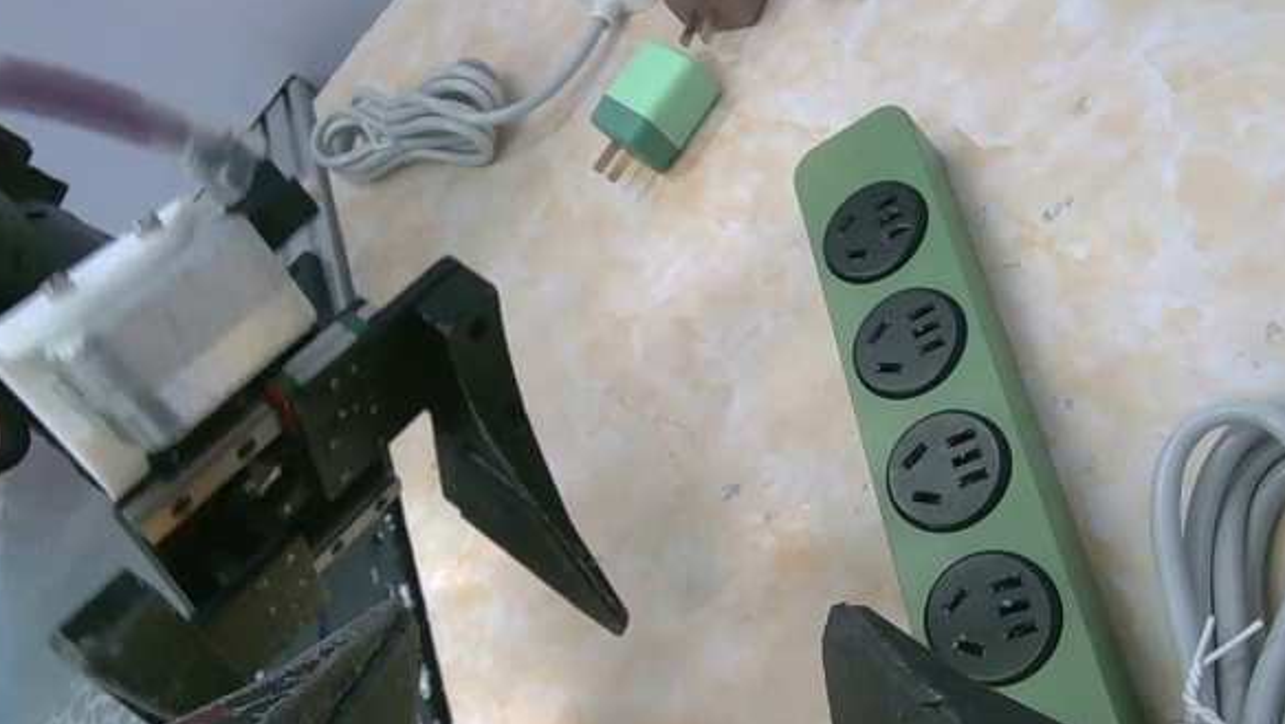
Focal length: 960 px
closest to lens, the green power strip at 1004,606 or the plug at 667,89: The green power strip.
breadth of the plug at 667,89: 44 millimeters.
the plug at 667,89 real-world length: 64 millimeters.
